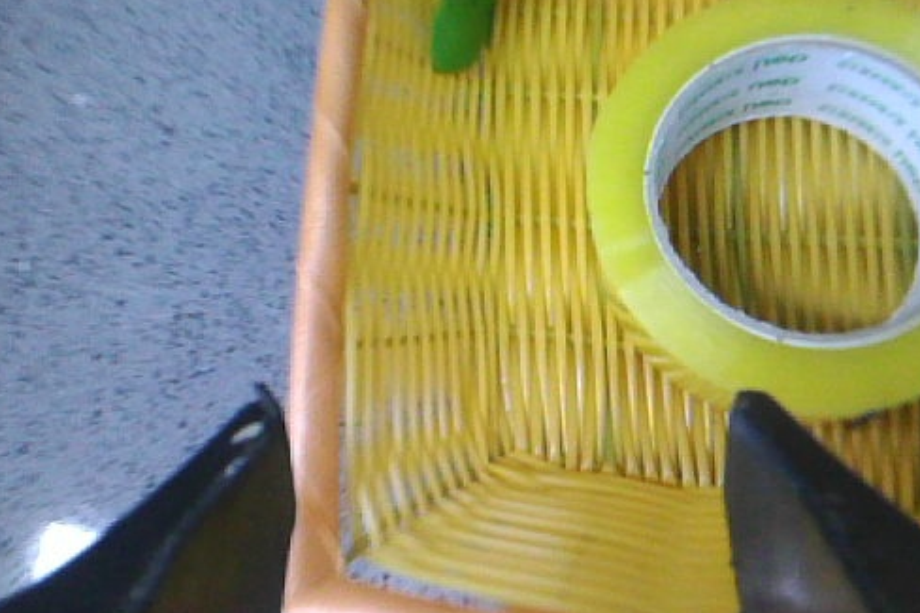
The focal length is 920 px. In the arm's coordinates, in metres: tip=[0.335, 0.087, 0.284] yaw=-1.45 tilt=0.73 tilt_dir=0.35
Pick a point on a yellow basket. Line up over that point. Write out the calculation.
Yellow basket: at (500, 447)
Spot straight below the gripper: (608, 500)
Gap right in the picture: about -0.031 m
Gap up in the picture: about 0.017 m
Picture right, in the arm's axes = (cos(yaw), sin(yaw)) = (cos(-1.45), sin(-1.45)) = (0.121, -0.993)
Picture up, in the arm's axes = (-sin(yaw), cos(yaw)) = (0.993, 0.121)
Move = gap right * picture right + gap up * picture up = -0.031 * (0.121, -0.993) + 0.017 * (0.993, 0.121) = (0.013, 0.033) m
Goal = tip + move = (0.335, 0.087) + (0.013, 0.033) = (0.348, 0.120) m
Distance to move = sqrt(0.013^2 + 0.033^2) = 0.035 m
Lined up already (within 0.02 m)? 0.035 >= 0.02, so no
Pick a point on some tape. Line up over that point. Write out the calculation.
Tape: at (856, 61)
Spot straight below the gripper: (608, 500)
Gap right in the picture: about 0.075 m
Gap up in the picture: about 0.107 m
Picture right, in the arm's axes = (cos(yaw), sin(yaw)) = (cos(-1.45), sin(-1.45)) = (0.121, -0.993)
Picture up, in the arm's axes = (-sin(yaw), cos(yaw)) = (0.993, 0.121)
Move = gap right * picture right + gap up * picture up = 0.075 * (0.121, -0.993) + 0.107 * (0.993, 0.121) = (0.115, -0.062) m
Goal = tip + move = (0.335, 0.087) + (0.115, -0.062) = (0.450, 0.025) m
Distance to move = sqrt(0.115^2 + (-0.062)^2) = 0.131 m
Lined up already (within 0.02 m)? 0.131 >= 0.02, so no
